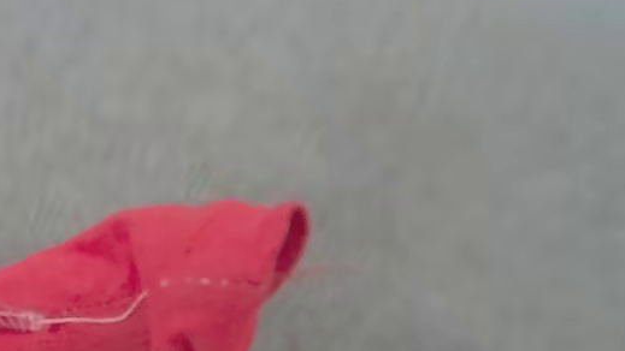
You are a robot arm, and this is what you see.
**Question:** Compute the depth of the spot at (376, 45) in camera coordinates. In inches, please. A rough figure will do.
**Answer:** 8 inches

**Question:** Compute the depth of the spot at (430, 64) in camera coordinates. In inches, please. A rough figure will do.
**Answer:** 8 inches

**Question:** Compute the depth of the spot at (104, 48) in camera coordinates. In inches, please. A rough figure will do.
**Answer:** 7 inches

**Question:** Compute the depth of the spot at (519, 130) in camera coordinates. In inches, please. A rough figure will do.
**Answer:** 8 inches

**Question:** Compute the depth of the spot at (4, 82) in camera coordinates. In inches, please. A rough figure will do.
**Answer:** 7 inches

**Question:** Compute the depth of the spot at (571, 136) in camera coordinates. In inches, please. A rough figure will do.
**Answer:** 8 inches

